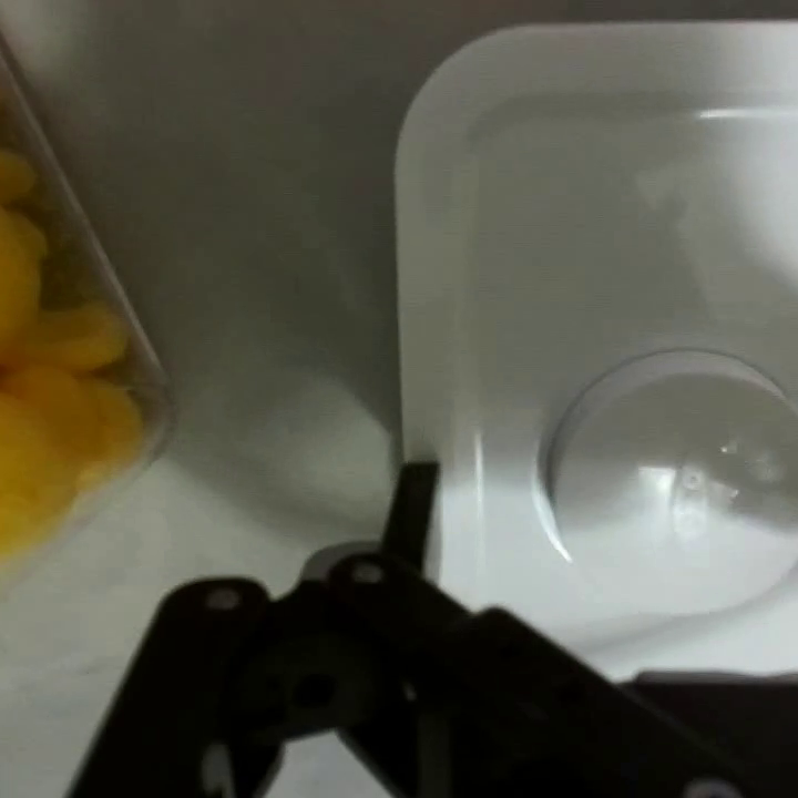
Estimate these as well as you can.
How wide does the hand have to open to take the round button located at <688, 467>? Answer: around 5.4 centimetres
